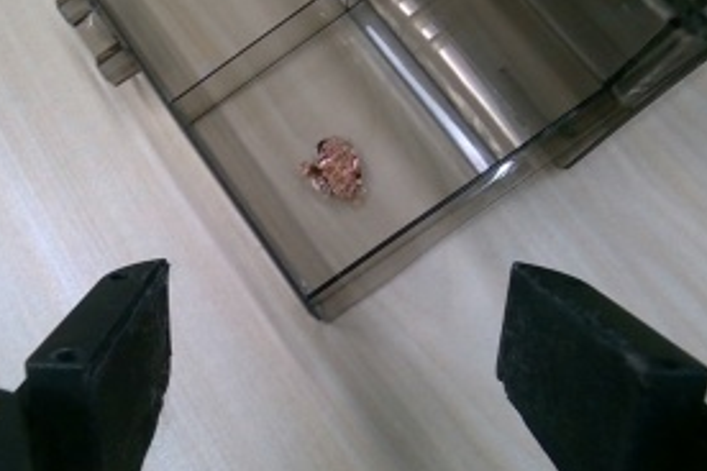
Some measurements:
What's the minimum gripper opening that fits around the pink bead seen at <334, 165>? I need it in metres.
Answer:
0.018m
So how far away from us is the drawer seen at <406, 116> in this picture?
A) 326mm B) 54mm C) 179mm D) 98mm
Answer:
C
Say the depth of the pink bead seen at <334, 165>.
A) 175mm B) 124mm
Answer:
A
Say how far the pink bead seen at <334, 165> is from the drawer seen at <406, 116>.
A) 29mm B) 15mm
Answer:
A
